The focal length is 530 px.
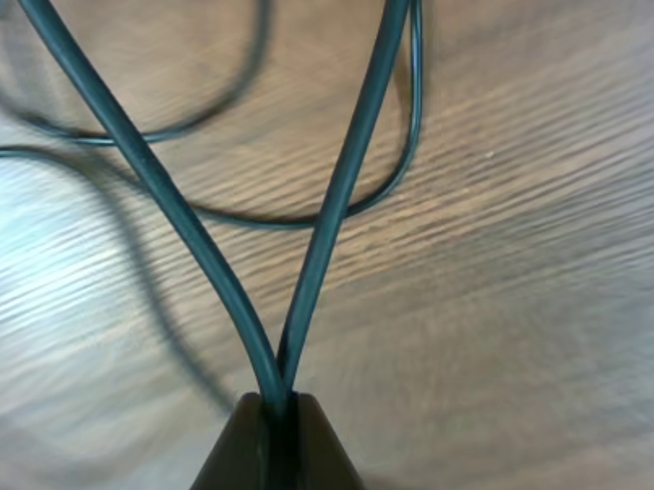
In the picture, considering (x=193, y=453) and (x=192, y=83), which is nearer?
(x=192, y=83)

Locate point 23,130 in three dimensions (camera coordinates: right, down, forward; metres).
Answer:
(-0.102, -0.038, 0.166)

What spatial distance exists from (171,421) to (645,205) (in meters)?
0.17

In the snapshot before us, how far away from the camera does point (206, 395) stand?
0.18 meters

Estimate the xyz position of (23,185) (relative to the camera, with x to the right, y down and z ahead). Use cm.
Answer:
(-10.3, -2.0, 16.9)

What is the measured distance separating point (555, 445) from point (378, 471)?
5.9 cm

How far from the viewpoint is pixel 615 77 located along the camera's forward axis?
0.16 metres

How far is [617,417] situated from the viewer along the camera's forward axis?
18.0 centimetres

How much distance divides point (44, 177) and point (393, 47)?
122 mm

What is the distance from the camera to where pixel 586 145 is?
16.4cm

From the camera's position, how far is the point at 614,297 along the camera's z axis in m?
0.17

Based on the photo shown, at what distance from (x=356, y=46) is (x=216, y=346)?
4.24 inches

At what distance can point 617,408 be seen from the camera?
179 mm

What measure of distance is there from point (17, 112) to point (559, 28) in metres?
0.17

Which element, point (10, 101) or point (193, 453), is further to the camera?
point (193, 453)

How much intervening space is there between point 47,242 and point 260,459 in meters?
0.14

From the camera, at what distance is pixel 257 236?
0.17 m

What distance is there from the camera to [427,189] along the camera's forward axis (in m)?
0.17

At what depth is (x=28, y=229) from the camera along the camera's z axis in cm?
17.2

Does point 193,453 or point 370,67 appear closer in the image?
point 370,67

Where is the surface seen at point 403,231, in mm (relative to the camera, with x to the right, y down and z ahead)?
(24, -5, 170)
